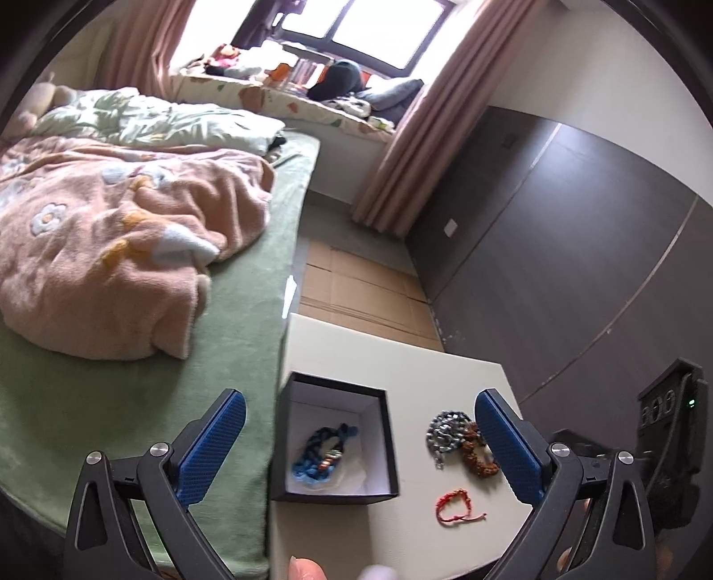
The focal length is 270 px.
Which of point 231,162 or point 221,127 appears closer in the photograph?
point 231,162

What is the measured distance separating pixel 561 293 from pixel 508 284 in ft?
0.849

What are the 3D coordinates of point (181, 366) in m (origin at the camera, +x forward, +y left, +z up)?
(0.245, 0.189, -0.060)

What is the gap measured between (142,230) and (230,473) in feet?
0.847

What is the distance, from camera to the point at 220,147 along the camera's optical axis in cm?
56.6

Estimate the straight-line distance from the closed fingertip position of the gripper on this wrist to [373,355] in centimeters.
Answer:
26.3

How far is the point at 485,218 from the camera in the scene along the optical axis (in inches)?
45.94

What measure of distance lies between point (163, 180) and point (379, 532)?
545 mm

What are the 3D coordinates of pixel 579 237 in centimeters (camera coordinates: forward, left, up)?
(67.9, -74.3, 24.4)

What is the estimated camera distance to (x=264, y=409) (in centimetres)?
26.4

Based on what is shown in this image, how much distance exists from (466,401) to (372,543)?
27.5 centimetres

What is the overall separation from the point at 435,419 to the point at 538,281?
76.2 cm

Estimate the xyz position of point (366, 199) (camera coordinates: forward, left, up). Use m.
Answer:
(1.572, -0.048, 0.672)

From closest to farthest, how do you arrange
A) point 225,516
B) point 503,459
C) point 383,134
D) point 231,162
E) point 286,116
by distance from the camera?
1. point 503,459
2. point 225,516
3. point 231,162
4. point 286,116
5. point 383,134

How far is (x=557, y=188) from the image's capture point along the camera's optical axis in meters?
0.776

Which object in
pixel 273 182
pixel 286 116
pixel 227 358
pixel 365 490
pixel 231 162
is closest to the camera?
pixel 365 490

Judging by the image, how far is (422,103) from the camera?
1160mm

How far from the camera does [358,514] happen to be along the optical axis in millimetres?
220

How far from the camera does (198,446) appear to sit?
0.219 feet

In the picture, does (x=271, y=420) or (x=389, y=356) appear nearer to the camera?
(x=271, y=420)

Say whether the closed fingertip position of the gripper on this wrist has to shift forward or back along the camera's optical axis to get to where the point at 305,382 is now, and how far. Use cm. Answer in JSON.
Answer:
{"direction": "forward", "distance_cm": 12.4}

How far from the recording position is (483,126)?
1.281 meters

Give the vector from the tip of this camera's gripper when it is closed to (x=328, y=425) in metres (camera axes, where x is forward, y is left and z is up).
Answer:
(0.149, 0.032, -0.091)

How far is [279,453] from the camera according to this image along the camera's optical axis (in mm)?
203

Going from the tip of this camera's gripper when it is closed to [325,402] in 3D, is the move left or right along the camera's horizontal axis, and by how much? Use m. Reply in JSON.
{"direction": "left", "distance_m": 0.036}

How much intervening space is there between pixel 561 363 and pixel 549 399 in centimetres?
11.7
